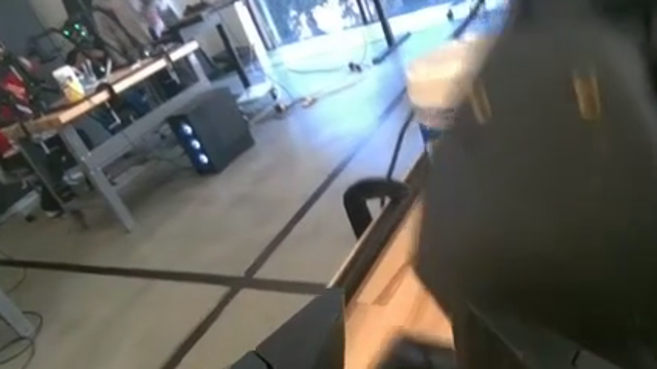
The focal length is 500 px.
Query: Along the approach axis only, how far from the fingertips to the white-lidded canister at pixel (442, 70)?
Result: Around 0.368 m forward.
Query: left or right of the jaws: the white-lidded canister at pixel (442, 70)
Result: Confirmed: right.
